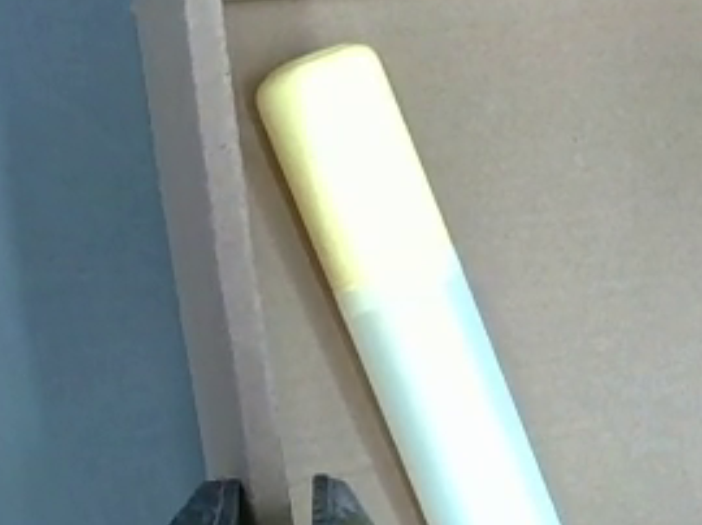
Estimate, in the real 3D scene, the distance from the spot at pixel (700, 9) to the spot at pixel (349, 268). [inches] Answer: 4
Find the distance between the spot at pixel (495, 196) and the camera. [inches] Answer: 8
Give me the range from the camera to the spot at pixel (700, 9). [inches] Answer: 9
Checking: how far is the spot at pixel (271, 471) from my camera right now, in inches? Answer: 5
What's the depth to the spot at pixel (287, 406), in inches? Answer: 8
